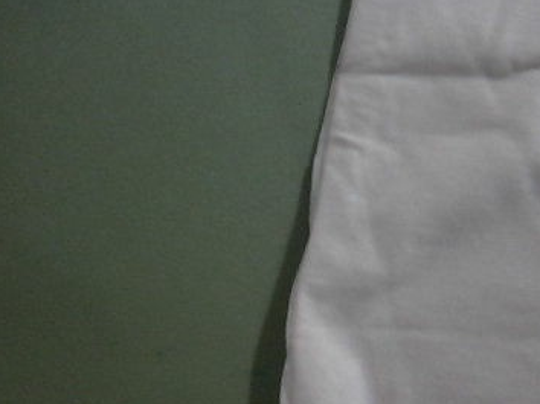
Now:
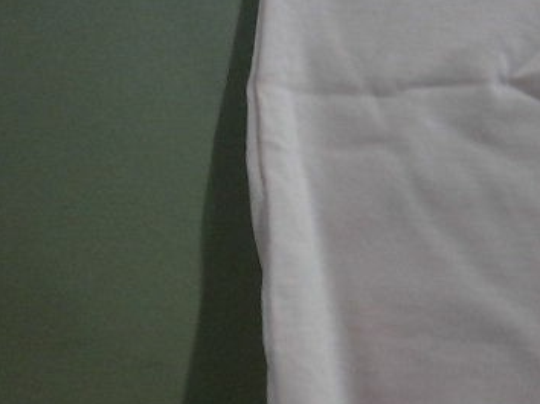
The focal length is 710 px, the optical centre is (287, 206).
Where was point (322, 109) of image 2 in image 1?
[429, 91]
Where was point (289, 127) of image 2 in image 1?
[393, 110]
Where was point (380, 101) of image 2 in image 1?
[492, 83]
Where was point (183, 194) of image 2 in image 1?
[280, 181]
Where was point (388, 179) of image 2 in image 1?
[500, 168]
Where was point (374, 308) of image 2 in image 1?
[484, 308]
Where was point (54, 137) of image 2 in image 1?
[144, 119]
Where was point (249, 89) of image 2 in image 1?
[350, 69]
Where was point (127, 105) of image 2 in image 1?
[221, 86]
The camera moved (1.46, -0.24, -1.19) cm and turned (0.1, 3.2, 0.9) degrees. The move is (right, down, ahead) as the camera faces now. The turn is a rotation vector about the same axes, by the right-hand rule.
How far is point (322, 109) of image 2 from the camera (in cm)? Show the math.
In image 1: (429, 91)
Lens distortion: small
Without the rotation = (429, 91) rotated by (-0.1, -3.2, -0.9) degrees = (386, 91)
Parallax in x = 386 - 322 = 64 px
Pixels from centre = 386 - 287 = 99 px
Depth = (focal length * move right - pixels from centre * move ahead) / parallax = (710 * 1.46 - 99 * (-1.19)) / 64 = (1036.6 - (-117.81)) / 64 = 1154.41 / 64 = 18.0 cm
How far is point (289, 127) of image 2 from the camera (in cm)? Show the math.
In image 1: (393, 110)
Lens distortion: small
Without the rotation = (393, 110) rotated by (-0.1, -3.2, -0.9) degrees = (351, 111)
Parallax in x = 351 - 289 = 62 px
Pixels from centre = 351 - 287 = 64 px
Depth = (focal length * move right - pixels from centre * move ahead) / parallax = (710 * 1.46 - 64 * (-1.19)) / 62 = (1036.6 - (-76.16)) / 62 = 1112.76 / 62 = 17.9 cm
